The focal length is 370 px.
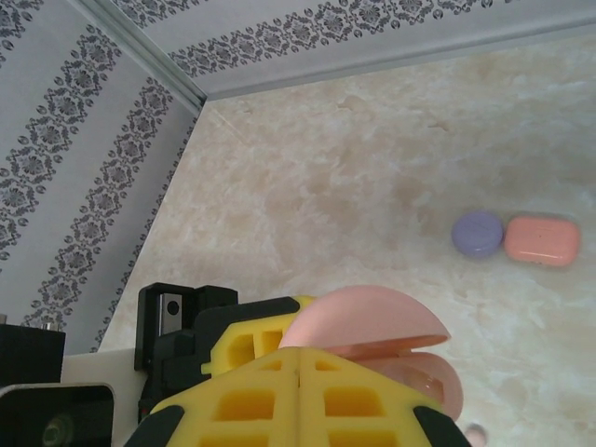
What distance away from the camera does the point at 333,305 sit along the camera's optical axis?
0.322 ft

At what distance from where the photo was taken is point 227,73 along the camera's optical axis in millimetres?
740

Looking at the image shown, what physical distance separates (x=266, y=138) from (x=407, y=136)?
25.2 centimetres

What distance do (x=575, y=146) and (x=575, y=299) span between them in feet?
0.533

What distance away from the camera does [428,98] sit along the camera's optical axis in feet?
1.631

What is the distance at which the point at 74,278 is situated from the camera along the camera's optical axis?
667 mm

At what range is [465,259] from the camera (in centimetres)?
38.9

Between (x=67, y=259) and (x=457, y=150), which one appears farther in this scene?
(x=67, y=259)

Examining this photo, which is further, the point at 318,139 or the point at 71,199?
the point at 71,199

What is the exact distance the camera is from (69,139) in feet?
2.108

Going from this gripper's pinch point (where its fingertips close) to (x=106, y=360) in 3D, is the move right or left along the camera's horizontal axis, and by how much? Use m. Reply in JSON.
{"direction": "left", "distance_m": 0.075}

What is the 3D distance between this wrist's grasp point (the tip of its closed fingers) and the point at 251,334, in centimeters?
3.3

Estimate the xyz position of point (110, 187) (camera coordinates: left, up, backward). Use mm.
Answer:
(366, 77, -709)

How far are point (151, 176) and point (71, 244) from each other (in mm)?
208

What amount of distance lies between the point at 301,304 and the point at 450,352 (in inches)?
11.70

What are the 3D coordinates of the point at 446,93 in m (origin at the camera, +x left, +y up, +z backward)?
(-0.198, 0.179, -0.487)

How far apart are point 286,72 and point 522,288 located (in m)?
0.542

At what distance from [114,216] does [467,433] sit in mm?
680

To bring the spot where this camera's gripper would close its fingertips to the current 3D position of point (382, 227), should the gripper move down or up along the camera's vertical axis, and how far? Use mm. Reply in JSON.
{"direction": "up", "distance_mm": 35}

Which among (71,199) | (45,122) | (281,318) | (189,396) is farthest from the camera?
(71,199)

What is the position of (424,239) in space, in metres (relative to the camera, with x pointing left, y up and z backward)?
(-0.145, -0.014, -0.421)

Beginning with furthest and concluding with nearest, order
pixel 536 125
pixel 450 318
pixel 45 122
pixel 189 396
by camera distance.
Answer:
pixel 45 122 → pixel 536 125 → pixel 450 318 → pixel 189 396

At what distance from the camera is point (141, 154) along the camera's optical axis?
75.6 cm

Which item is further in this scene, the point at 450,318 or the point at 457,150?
the point at 457,150

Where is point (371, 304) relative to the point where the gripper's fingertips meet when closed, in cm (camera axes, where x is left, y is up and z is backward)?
(-1.9, 1.5, -0.3)

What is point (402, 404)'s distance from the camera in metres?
0.064

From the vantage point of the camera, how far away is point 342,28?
0.561m
